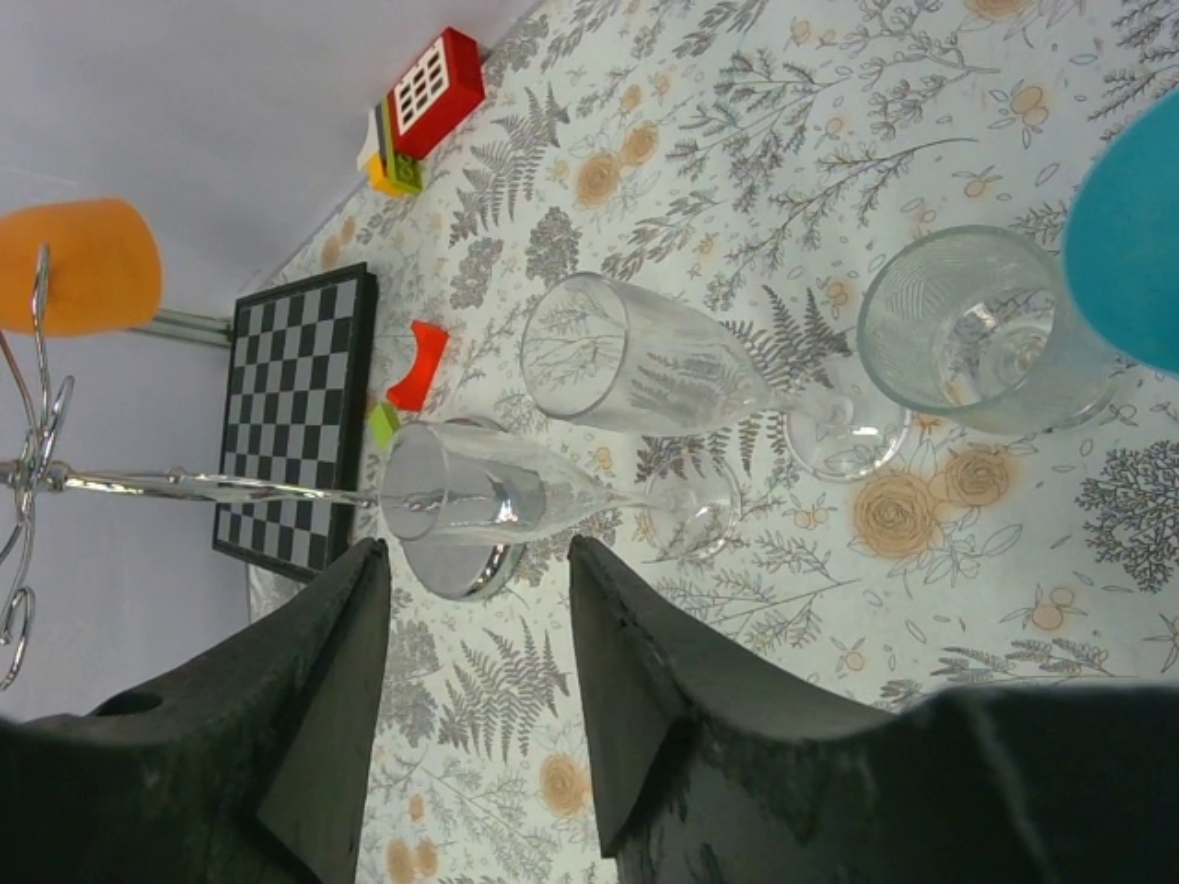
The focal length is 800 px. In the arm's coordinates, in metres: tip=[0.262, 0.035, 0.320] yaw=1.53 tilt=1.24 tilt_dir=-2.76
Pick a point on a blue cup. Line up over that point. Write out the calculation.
Blue cup: pixel (1161, 225)
Going straight down, the gripper lands at: (1027, 568)
Error right in the picture ≈ 0.084 m
Error up in the picture ≈ 0.082 m
Picture right, in the arm's axes = (cos(yaw), sin(yaw)) = (cos(1.53), sin(1.53)) = (0.041, 0.999)
Picture up, in the arm's axes = (-sin(yaw), cos(yaw)) = (-0.999, 0.041)
Move = error right × picture right + error up × picture up = 0.084 × (0.041, 0.999) + 0.082 × (-0.999, 0.041) = (-0.078, 0.087) m
New position = tip + move = (0.262, 0.035) + (-0.078, 0.087) = (0.184, 0.122) m
Distance to move = √((-0.078)² + 0.087²) = 0.117 m
Lined up before the move (within 0.02 m)? 0.117 ≥ 0.02, so no
